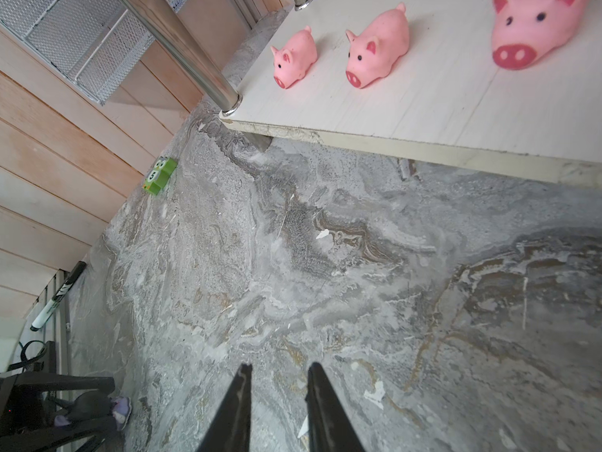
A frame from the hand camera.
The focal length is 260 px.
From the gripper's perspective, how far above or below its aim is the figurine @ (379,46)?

110mm up relative to the gripper axis.

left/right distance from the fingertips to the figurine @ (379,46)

62mm to the right, approximately.

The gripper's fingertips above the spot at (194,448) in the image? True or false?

True.

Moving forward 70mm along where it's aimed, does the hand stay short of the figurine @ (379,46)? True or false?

true

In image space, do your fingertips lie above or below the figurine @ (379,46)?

In the 2D image, the fingertips are below the figurine @ (379,46).

